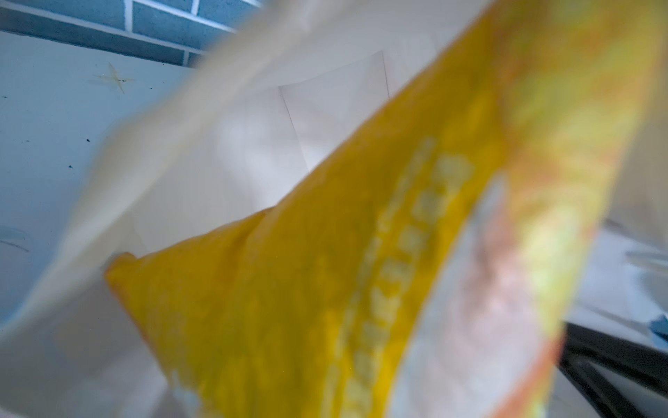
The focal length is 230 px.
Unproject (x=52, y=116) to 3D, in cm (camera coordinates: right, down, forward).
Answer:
(-23.9, -9.3, 20.5)

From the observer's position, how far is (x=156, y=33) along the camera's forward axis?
0.866 ft

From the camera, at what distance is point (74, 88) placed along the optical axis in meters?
0.223

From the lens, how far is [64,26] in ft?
0.739

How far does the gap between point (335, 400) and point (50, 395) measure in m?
0.213

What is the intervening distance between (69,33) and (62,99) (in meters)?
0.071

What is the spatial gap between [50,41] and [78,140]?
10.6 centimetres

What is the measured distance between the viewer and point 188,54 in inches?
11.72

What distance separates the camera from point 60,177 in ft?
0.630

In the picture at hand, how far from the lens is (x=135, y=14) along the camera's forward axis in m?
0.243

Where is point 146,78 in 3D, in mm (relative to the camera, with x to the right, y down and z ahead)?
(-204, -161, 267)

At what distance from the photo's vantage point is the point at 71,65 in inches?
8.98

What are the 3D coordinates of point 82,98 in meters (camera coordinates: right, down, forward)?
(-0.231, -0.117, 0.223)

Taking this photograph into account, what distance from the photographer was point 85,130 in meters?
0.215

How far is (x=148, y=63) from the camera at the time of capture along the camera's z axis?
0.901 feet
